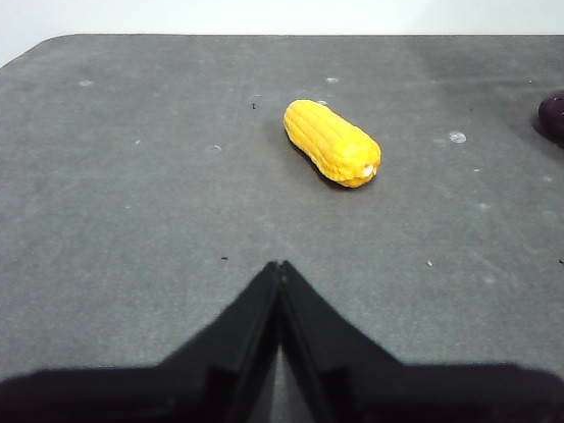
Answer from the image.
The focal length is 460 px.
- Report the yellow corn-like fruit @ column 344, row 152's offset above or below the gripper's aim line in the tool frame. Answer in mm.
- Move the gripper 32 mm down.
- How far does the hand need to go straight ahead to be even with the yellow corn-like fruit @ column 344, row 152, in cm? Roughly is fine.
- 24 cm from the fingertips.
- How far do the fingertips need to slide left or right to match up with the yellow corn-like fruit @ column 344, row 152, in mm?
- 50 mm right, approximately.
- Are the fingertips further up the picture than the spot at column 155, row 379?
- Yes.
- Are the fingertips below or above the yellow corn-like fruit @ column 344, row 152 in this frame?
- In the frame, the fingertips are below the yellow corn-like fruit @ column 344, row 152.
